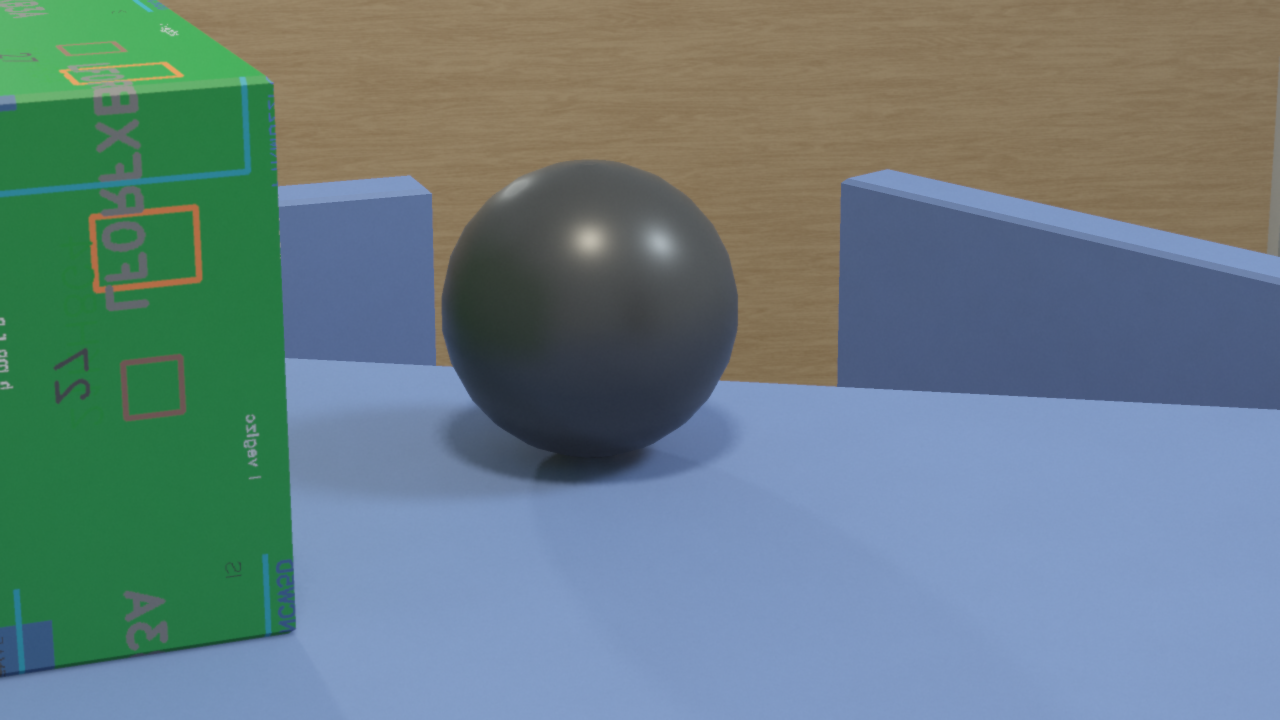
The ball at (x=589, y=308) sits 15.1 in from the camera.
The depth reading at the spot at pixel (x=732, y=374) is 181.2 in.
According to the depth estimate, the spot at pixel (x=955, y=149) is 179.0 in from the camera.
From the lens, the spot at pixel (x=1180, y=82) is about 179.8 in away.
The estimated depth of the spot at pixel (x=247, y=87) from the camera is 12.7 in.
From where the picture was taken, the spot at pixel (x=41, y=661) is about 13.1 in away.
